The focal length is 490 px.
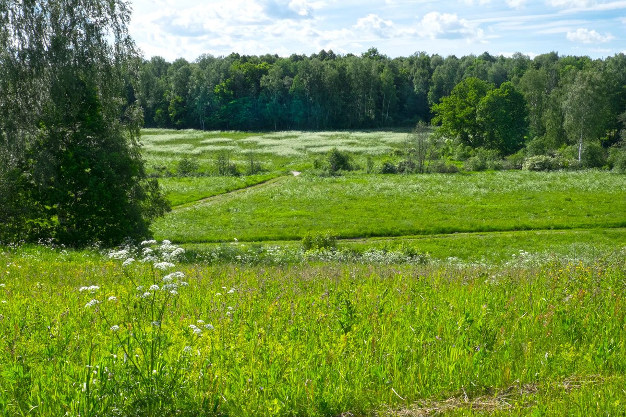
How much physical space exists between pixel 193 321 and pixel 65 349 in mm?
1437

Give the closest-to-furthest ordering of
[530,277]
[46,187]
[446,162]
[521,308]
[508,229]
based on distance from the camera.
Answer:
[521,308] < [530,277] < [46,187] < [508,229] < [446,162]

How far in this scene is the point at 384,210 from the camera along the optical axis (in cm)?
3534

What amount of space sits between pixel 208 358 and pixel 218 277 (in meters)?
4.85

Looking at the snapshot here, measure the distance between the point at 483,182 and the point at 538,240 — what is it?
2072 centimetres

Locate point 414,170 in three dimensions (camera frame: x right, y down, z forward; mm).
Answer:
(11496, -4285, 56000)

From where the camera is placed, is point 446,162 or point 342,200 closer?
point 342,200

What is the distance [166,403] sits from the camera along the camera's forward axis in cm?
438

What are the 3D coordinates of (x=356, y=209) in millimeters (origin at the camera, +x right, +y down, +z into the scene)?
(3121, 57, 35844)

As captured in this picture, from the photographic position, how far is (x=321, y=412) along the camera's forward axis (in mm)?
4543

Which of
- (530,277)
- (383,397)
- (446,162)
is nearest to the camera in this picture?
(383,397)

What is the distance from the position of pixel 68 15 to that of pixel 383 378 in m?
22.4

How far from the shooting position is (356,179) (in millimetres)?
50125

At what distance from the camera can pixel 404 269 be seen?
39.9ft

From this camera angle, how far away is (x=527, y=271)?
9.69 meters

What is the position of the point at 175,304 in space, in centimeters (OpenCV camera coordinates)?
(-194, 136, 699)

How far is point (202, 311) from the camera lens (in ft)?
22.3

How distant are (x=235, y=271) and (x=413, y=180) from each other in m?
40.4

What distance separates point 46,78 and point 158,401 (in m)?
20.6

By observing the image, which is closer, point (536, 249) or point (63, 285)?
point (63, 285)

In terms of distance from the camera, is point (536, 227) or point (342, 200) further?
point (342, 200)

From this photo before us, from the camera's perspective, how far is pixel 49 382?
15.1ft

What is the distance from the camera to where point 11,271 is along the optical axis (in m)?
11.1
